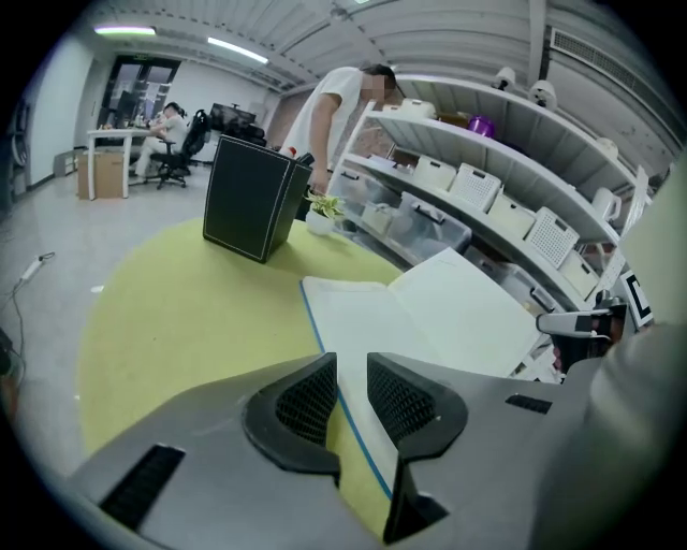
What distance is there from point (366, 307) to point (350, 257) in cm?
15.4

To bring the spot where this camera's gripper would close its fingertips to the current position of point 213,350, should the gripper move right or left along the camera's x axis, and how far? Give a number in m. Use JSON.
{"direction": "left", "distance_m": 0.099}

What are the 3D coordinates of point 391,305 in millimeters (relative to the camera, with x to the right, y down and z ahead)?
(61, 46, 229)

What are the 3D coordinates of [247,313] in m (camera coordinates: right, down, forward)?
(-0.085, 0.033, 0.122)

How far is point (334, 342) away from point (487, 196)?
1.082 metres

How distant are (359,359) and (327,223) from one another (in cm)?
26.9

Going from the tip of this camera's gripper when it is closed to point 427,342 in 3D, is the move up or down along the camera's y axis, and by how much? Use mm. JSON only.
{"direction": "down", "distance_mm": 38}

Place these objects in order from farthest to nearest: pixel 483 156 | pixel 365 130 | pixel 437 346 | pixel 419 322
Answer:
1. pixel 365 130
2. pixel 483 156
3. pixel 419 322
4. pixel 437 346

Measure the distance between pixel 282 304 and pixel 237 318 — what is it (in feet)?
0.145

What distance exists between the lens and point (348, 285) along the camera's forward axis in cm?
21.8

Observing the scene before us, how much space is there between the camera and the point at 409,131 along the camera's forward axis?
3.328ft

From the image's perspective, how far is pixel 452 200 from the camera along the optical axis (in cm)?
79.7

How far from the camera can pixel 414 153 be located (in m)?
1.393

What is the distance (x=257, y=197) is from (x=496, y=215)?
3.503 feet

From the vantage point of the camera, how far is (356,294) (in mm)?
209

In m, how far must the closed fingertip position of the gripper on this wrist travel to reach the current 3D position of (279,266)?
0.141

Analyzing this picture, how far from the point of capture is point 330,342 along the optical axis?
0.135 metres

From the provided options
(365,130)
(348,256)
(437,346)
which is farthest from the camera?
(365,130)

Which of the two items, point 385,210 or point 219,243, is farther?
point 385,210

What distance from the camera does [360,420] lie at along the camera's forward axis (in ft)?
0.296

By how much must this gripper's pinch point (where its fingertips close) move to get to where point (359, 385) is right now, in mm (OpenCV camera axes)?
(0, 33, 2)

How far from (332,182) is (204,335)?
1497 millimetres

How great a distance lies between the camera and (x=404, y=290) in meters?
0.265

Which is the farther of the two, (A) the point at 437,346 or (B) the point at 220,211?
(A) the point at 437,346

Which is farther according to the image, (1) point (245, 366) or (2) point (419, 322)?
(2) point (419, 322)

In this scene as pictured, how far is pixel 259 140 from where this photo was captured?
6.659 ft

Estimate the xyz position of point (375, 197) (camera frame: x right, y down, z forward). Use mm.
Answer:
(199, -591, 1169)
